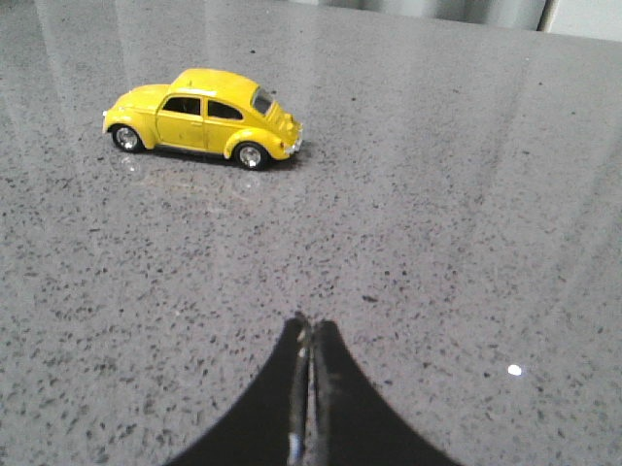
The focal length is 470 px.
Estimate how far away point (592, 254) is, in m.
0.227
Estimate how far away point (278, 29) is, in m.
0.488
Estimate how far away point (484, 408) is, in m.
0.156
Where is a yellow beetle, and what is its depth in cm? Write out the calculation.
Location: (212, 111)
Opposite edges: (115, 102), (301, 129)
Apparent size = √((301 − 115)² + (129 − 102)²) = 188 px
Physical size ≈ 10.2 cm
Depth = focal length × physical size / apparent size = 470 × 10.2 / 188 = 25.5 cm
